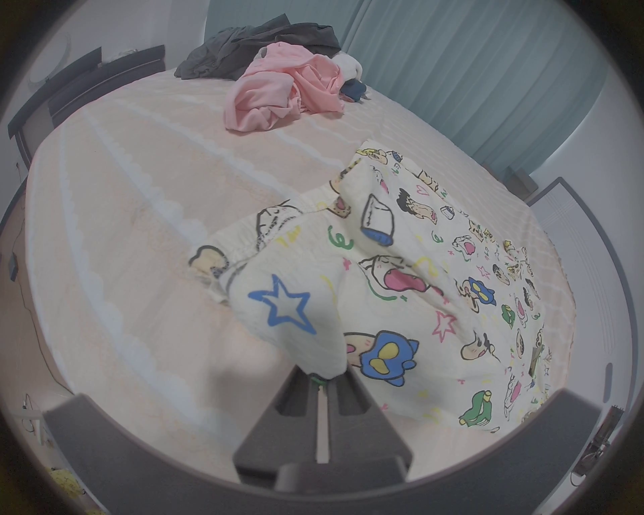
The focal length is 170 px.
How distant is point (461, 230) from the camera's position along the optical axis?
21.3 centimetres

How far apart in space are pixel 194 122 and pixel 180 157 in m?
0.09

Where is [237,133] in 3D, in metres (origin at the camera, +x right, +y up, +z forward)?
(-0.099, 0.147, 0.166)

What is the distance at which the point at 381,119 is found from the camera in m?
0.37

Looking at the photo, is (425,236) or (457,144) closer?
(425,236)

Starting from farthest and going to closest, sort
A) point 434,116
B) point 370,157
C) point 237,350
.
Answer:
point 434,116, point 370,157, point 237,350

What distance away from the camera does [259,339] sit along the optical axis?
89mm

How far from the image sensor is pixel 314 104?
23.5 centimetres

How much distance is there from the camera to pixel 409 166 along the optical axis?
23.4 cm

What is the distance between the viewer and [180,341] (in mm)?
71

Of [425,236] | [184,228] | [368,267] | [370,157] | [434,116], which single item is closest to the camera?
[184,228]

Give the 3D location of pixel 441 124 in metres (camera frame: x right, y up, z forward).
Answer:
(0.888, 0.985, 0.919)

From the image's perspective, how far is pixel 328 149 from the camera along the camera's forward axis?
19.8cm

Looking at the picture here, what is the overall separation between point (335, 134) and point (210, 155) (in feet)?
0.59

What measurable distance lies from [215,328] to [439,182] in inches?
15.56

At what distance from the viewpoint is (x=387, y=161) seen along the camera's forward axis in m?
0.22

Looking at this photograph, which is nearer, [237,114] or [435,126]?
[237,114]

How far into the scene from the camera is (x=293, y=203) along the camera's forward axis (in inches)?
5.63

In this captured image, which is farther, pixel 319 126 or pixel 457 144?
pixel 457 144

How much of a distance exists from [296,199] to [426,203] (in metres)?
0.17

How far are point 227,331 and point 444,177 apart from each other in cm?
45.0

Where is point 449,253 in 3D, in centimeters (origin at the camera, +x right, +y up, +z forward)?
(15.0, 0.4, 17.5)

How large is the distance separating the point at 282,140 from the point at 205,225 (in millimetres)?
143
